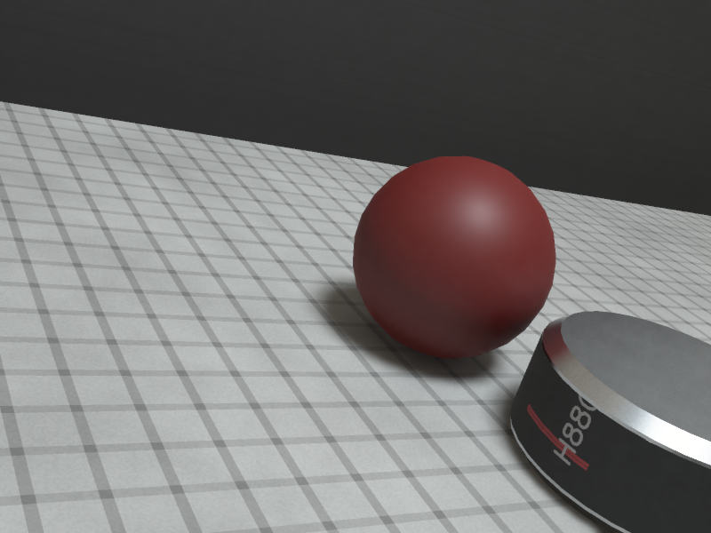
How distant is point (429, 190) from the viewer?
0.265m

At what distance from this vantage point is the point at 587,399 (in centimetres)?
22.7

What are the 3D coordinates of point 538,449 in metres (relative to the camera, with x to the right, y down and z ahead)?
(0.050, 0.050, 0.240)

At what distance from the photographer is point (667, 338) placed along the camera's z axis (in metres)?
0.275

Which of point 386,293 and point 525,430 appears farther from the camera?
point 386,293

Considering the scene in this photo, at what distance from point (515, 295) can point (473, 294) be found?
0.045 feet

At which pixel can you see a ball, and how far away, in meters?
[454, 257], 0.257 meters

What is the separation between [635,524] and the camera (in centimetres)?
22.2

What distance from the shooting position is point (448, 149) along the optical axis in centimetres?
66.1

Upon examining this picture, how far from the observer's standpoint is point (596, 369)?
0.235 meters

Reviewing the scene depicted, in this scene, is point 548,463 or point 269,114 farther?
point 269,114

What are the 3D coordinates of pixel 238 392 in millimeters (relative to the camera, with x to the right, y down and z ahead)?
(-32, 34, 237)

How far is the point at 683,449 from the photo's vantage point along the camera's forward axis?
0.214 meters

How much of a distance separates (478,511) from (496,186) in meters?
0.099

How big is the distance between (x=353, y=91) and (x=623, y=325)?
0.365 metres

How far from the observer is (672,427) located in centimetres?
21.6

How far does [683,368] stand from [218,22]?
37.9cm

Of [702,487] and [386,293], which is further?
[386,293]
